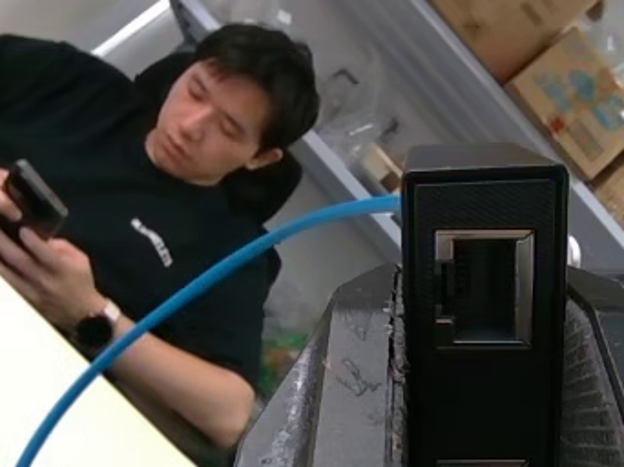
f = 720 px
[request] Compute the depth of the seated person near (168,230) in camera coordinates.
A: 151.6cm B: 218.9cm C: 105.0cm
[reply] C
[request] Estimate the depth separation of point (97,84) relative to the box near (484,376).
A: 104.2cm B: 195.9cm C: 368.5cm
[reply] A
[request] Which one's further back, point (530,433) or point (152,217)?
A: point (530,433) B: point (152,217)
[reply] B
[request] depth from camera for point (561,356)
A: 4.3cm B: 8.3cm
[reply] B
